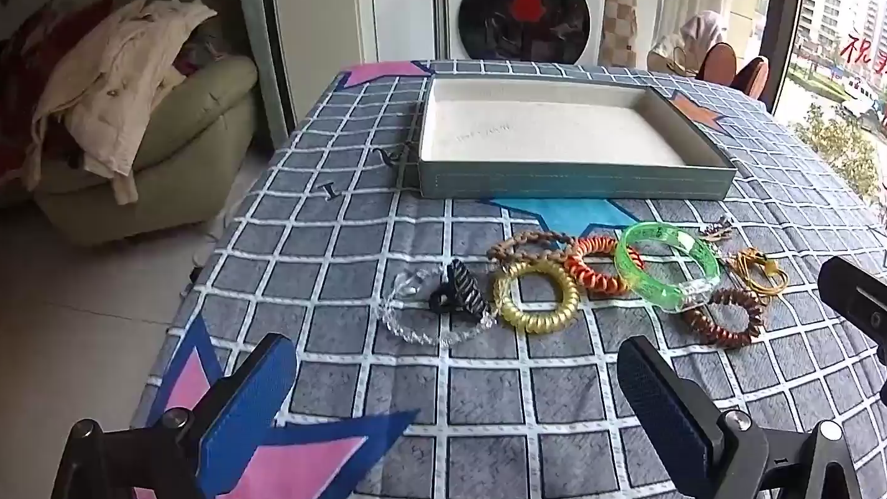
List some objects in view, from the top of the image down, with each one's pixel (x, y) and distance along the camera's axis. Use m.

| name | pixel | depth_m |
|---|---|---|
| shallow rectangular box | [482, 135] | 0.380 |
| brown braided bracelet | [503, 251] | 0.235 |
| gold coil hair tie | [741, 263] | 0.230 |
| brown braided bracelet | [592, 280] | 0.221 |
| clear bead bracelet | [405, 285] | 0.237 |
| black hair claw clip | [461, 291] | 0.211 |
| green transparent bracelet | [669, 298] | 0.194 |
| gold coil hair tie | [532, 323] | 0.207 |
| brown braided bracelet | [702, 324] | 0.193 |

